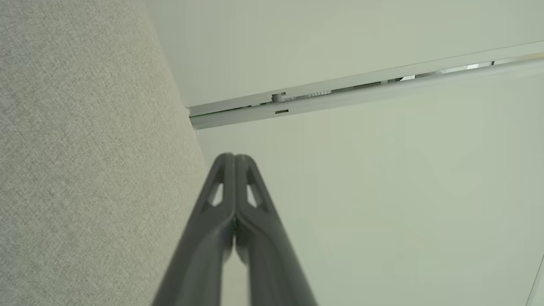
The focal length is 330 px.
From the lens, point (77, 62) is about 227 mm away.
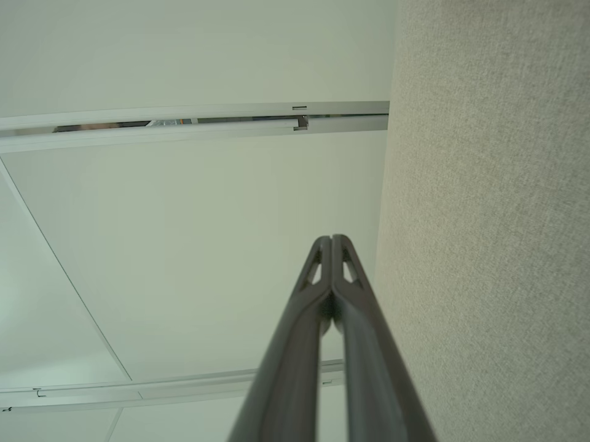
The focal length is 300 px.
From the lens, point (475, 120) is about 203 mm away.
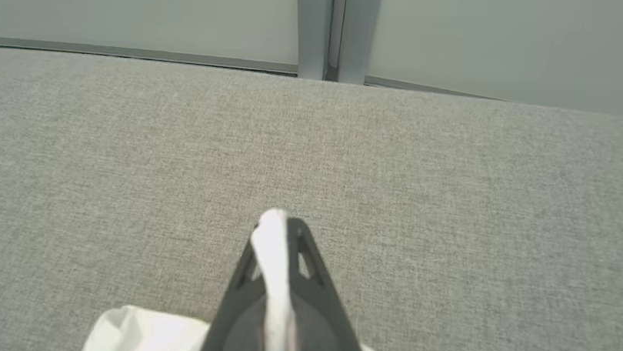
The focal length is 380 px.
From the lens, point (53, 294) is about 145 mm away.
